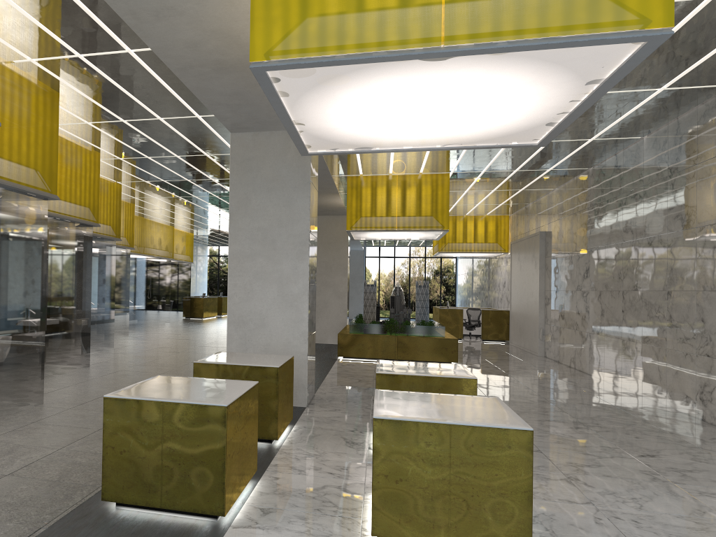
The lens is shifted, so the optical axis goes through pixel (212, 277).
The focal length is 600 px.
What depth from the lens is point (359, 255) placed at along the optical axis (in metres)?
46.5

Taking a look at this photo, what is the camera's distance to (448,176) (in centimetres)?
1823

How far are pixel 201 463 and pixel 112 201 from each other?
53.0ft

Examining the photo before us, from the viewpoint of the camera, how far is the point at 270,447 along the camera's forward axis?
336 inches

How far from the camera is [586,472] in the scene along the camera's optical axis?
764cm

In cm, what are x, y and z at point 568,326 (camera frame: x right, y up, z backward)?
(1127, -154, -1892)

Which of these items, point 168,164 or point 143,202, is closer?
point 168,164

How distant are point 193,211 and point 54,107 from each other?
17780mm

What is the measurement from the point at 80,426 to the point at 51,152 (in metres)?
5.06

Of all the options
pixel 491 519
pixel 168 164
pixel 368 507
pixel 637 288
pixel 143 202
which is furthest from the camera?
pixel 143 202

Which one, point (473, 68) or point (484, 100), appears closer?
point (473, 68)

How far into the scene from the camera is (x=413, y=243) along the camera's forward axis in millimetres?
45400

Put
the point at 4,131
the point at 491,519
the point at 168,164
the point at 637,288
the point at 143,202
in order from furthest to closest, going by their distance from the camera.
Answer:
the point at 143,202 → the point at 168,164 → the point at 637,288 → the point at 4,131 → the point at 491,519

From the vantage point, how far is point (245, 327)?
11808 mm

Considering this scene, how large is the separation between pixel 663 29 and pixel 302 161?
748 centimetres

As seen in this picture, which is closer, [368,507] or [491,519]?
[491,519]

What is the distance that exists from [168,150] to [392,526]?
12586 mm

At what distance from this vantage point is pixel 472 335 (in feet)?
96.2

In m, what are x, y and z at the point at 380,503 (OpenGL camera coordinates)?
(1.47, -1.99, -5.25)

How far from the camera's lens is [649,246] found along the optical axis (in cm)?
1331

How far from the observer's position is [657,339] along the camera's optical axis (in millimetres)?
12851

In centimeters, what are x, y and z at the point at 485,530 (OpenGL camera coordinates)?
(228, -213, -502)

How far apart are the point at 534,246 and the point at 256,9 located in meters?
21.2
